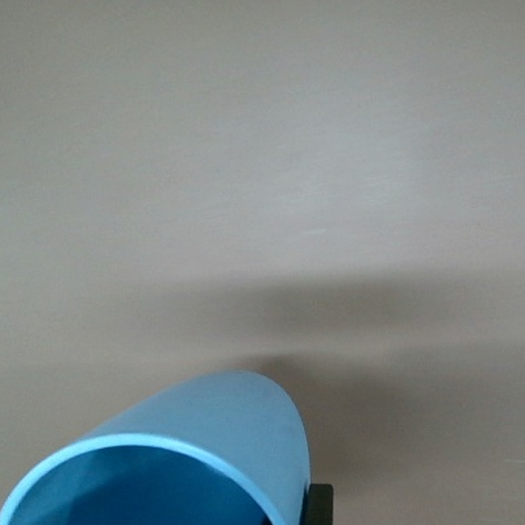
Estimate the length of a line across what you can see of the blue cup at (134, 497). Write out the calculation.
Physical size ≈ 7.3 cm
Edges: (10, 494), (302, 502)
Size in the image = √((302 − 10)² + (502 − 494)²) = 292 px
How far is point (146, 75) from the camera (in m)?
0.272
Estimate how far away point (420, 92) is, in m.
0.272
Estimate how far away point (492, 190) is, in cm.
28.1
